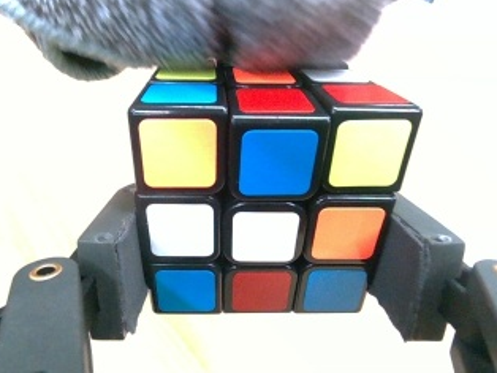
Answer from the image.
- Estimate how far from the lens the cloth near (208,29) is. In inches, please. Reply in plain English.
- The camera is separated from the cloth near (208,29) by 3.7 in.
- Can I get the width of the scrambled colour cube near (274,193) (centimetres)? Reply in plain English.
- Side to side, the width of the scrambled colour cube near (274,193) is about 5.6 cm.
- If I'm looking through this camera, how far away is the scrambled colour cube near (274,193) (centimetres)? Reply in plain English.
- The scrambled colour cube near (274,193) lies at roughly 7.3 cm from the camera.
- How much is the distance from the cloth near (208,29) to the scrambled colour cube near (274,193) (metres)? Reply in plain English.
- As the crow flies, the cloth near (208,29) to the scrambled colour cube near (274,193) is 0.051 m.
